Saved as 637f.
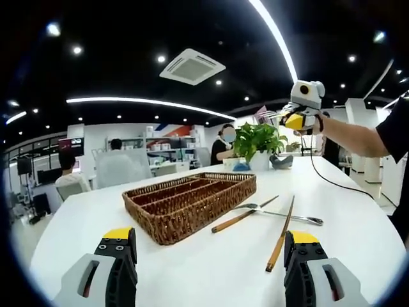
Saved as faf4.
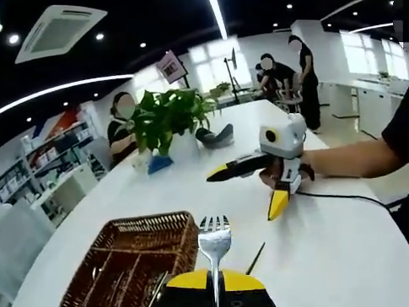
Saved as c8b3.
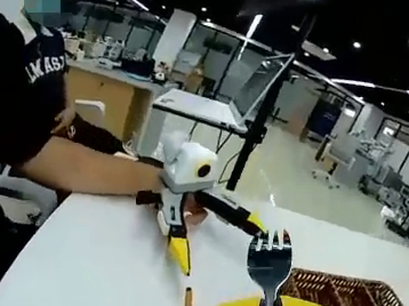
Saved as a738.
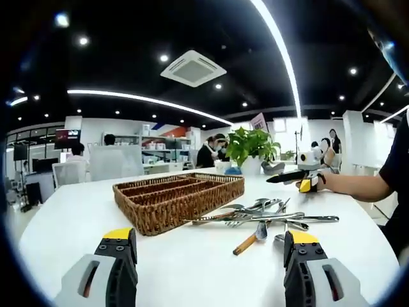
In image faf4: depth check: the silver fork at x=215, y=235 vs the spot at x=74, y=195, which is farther the spot at x=74, y=195
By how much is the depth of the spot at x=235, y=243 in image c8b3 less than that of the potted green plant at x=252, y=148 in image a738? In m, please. 0.36 m
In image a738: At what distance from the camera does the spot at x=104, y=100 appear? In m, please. 2.53 m
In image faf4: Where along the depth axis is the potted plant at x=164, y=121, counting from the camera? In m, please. 0.62 m
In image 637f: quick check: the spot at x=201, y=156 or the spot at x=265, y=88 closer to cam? the spot at x=201, y=156
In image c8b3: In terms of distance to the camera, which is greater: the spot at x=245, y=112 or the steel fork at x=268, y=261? the spot at x=245, y=112
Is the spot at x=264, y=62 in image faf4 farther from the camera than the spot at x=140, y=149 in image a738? yes
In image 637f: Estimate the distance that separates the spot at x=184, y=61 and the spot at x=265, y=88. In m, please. 2.52 m
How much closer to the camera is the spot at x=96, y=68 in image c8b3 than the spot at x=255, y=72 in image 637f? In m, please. 0.61 m
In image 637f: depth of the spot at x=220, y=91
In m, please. 3.35 m
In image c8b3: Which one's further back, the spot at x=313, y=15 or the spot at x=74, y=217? the spot at x=313, y=15
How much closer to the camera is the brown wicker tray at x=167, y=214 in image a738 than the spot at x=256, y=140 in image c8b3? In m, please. 0.61 m
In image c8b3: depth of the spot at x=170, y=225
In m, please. 0.31 m
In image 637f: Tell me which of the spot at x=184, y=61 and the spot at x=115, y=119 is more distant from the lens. the spot at x=115, y=119
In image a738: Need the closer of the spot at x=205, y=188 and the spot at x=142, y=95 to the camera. the spot at x=205, y=188
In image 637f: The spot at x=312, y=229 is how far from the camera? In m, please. 0.16 m
